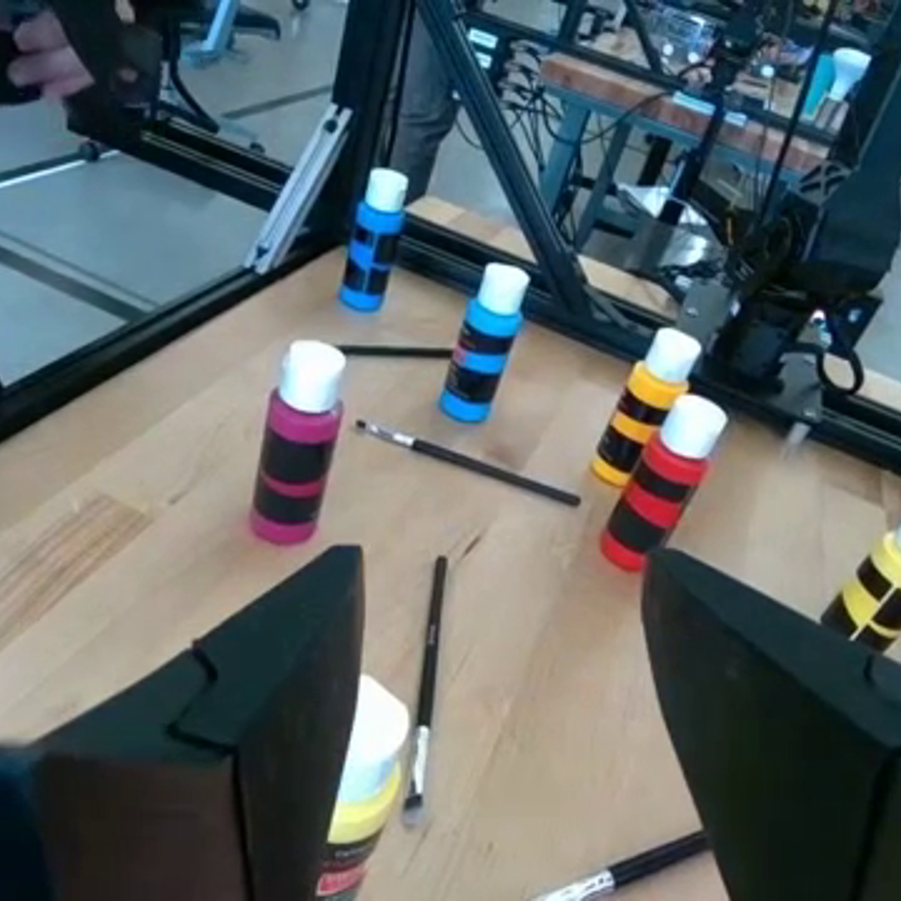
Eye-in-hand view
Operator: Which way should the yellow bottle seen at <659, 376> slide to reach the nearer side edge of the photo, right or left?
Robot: right
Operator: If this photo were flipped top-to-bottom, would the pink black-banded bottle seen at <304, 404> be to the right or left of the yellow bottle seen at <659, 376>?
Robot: left
